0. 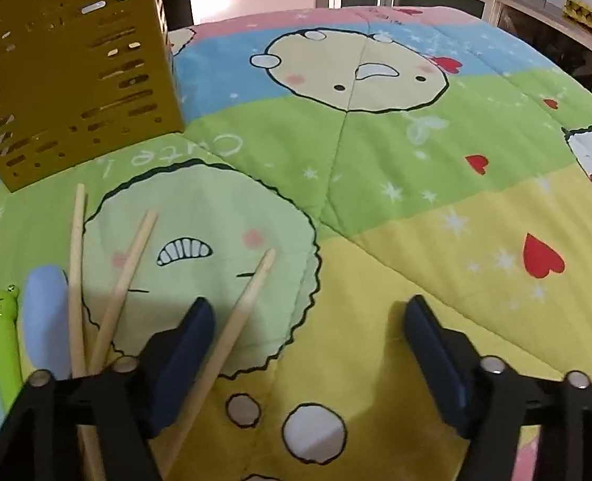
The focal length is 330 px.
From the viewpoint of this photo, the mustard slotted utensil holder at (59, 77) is 0.134 m away.
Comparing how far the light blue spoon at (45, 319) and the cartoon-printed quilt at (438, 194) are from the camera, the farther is the cartoon-printed quilt.
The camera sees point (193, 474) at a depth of 0.088 m.
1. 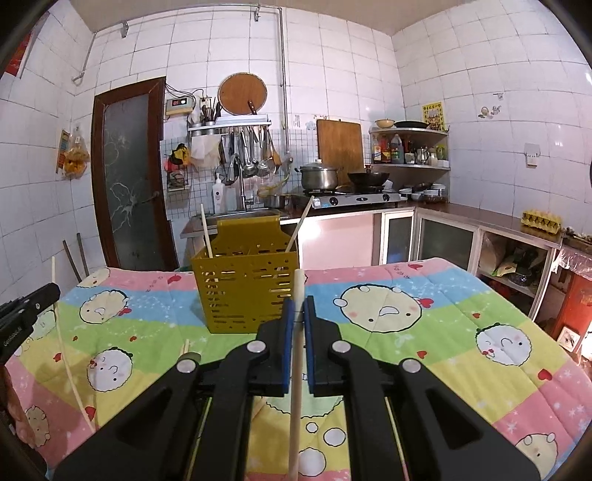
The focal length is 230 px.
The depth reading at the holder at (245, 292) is 0.315 m.
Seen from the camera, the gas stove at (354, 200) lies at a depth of 1.385 m.
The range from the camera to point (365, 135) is 1.868 m.
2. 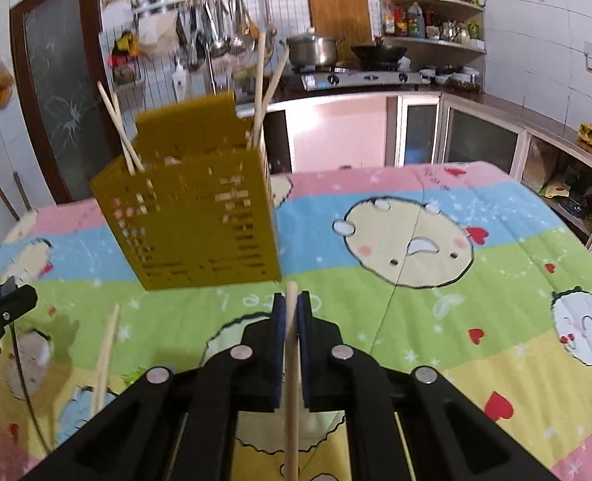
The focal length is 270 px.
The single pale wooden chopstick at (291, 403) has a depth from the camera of 0.099 m.
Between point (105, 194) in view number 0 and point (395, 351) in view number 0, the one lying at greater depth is point (105, 194) in view number 0.
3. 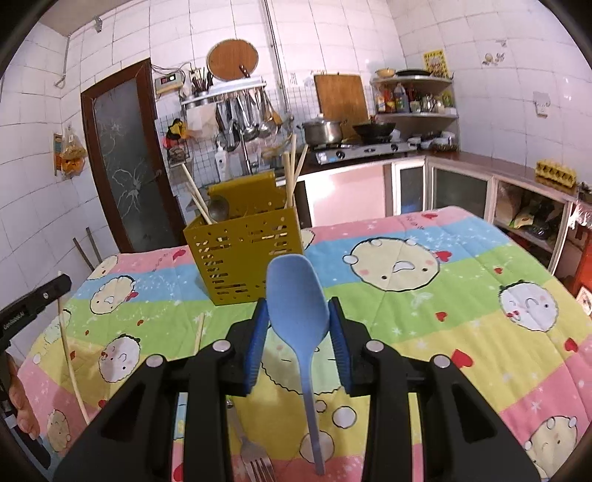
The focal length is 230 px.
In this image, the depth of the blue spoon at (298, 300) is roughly 0.109 m.
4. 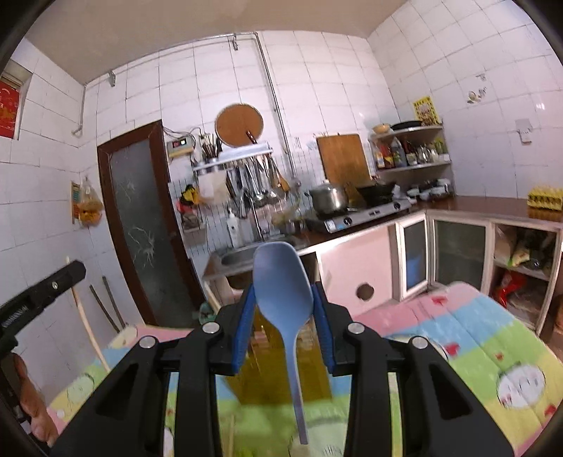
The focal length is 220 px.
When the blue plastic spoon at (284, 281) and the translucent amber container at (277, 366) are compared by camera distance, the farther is the translucent amber container.
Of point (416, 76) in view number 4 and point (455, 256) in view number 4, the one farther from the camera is point (416, 76) in view number 4.
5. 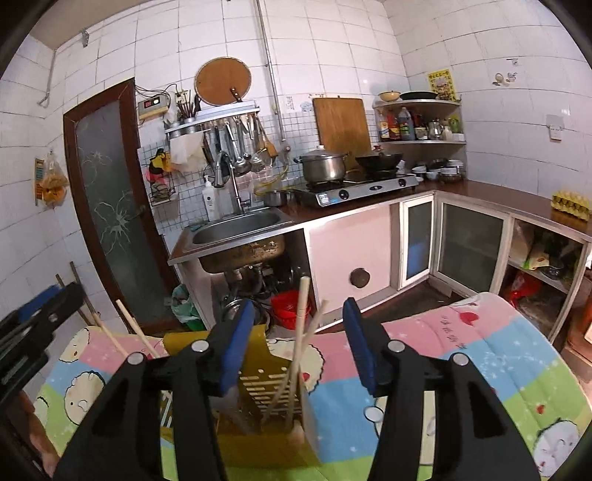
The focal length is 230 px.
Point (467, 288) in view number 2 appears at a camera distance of 0.208 m.
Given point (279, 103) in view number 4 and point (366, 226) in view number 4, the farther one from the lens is point (279, 103) in view number 4.
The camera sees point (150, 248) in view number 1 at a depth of 1.502 m.
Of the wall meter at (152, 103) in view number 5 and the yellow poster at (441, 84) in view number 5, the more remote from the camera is the yellow poster.
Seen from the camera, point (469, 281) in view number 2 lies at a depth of 0.214 m.
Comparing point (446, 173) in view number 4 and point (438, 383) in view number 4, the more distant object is point (446, 173) in view number 4.
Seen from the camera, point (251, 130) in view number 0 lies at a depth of 0.184 m.
